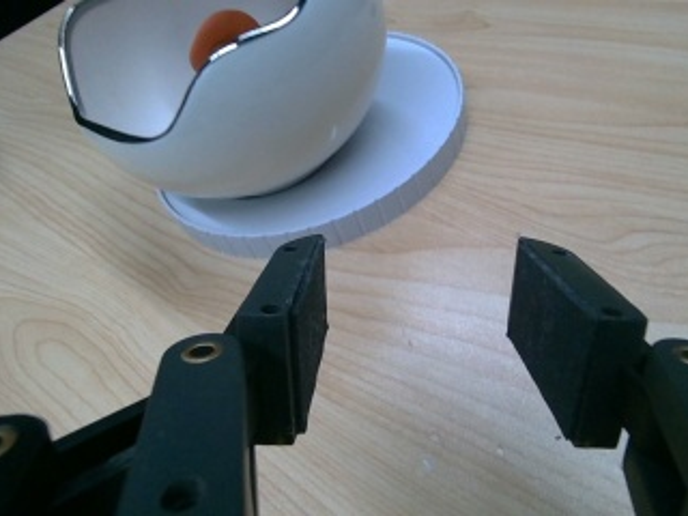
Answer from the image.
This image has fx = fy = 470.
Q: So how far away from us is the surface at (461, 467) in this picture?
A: 13.8 centimeters
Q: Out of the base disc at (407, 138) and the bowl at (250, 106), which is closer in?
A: The bowl
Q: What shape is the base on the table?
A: It is a flat, round disc.
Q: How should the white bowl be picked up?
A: Grip it gently and keep it level so that what's inside doesn't roll out.
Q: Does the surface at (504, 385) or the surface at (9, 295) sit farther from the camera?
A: The surface at (9, 295)
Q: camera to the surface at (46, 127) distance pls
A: 35.7 centimeters
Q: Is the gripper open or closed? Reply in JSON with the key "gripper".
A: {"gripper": "open"}
